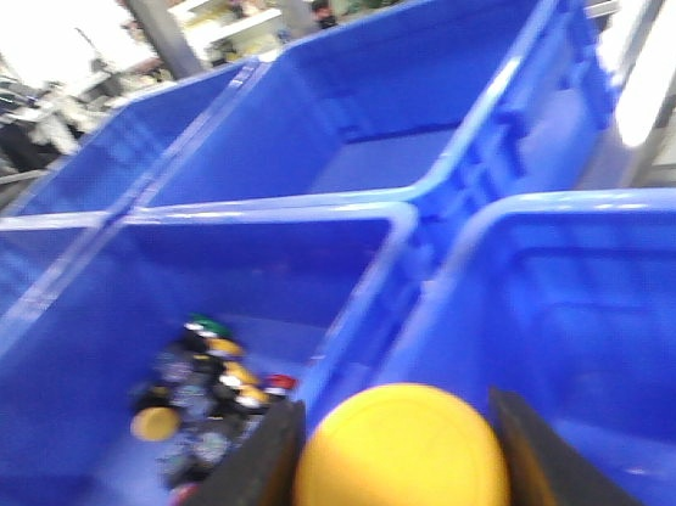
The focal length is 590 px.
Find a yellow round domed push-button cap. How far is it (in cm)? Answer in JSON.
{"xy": [402, 481], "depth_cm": 9.2}
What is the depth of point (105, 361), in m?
0.642
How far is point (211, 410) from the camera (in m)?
0.561
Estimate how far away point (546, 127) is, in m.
0.491
